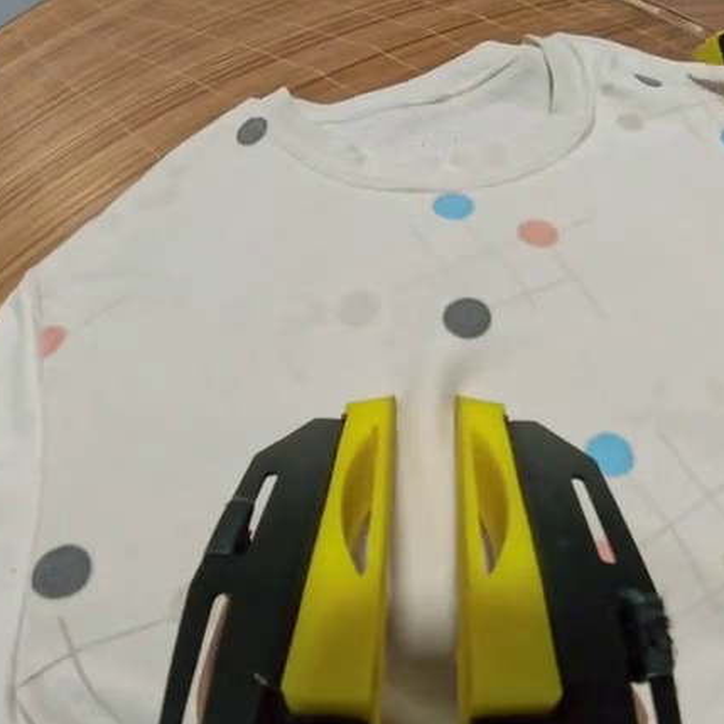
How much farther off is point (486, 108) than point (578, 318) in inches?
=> That's about 4.0 inches.
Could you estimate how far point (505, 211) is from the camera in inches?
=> It's about 9.7 inches away.
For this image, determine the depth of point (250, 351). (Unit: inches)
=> 8.3 inches.
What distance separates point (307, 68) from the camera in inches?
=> It's 14.5 inches away.
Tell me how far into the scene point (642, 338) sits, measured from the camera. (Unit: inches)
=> Around 7.7 inches.
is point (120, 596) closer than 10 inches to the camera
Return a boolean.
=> True
